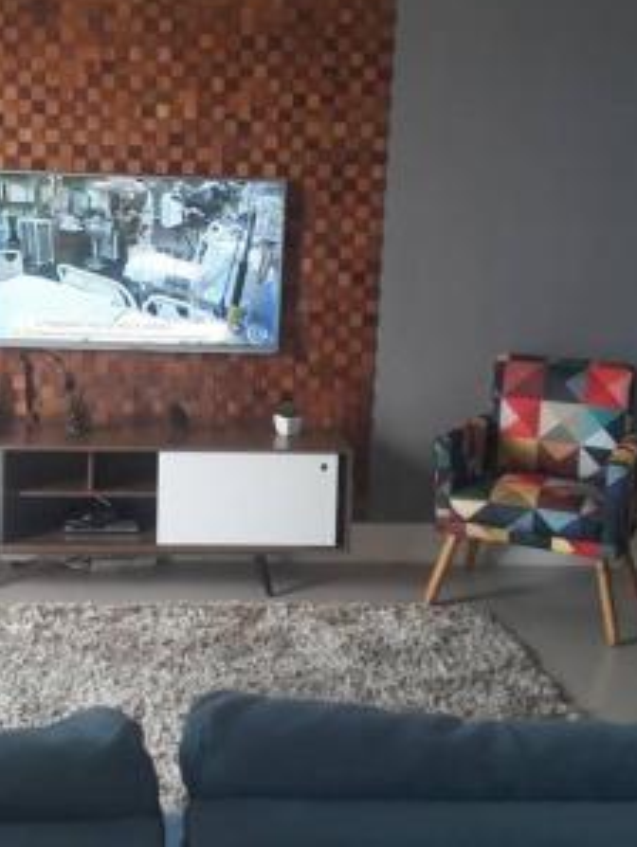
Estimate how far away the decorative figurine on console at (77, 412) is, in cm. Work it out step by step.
Endpoints: (75, 380), (78, 437)
True size ~ 21.0 cm
Size in the image = sqrt((78 - 75)**2 + (437 - 380)**2) = 57 px
Focal length ~ 1040 px
Depth = focal length * true size / size in the image = 1040 * 21.0 / 57 = 383.2 cm
